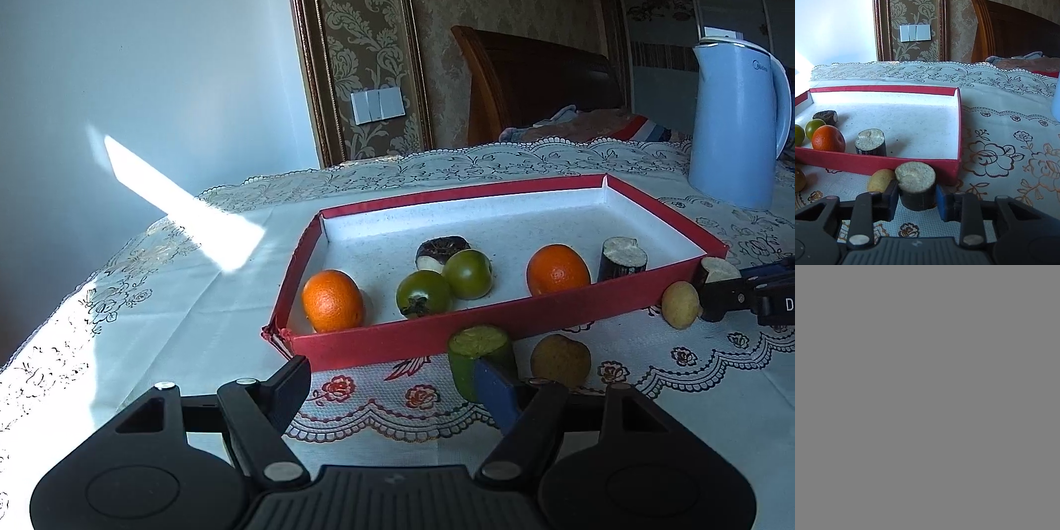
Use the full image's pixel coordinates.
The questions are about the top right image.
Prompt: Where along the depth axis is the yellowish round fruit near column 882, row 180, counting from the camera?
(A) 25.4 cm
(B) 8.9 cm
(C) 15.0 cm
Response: (C)

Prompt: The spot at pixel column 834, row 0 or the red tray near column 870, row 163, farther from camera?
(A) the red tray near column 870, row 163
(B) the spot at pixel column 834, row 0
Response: (B)

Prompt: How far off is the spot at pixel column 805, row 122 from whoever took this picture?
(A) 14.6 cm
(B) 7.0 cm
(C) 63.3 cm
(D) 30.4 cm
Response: (D)

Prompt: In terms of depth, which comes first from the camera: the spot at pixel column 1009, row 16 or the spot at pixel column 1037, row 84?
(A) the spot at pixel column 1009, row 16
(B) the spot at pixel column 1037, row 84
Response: (B)

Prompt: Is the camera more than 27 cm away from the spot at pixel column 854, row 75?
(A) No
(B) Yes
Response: (B)

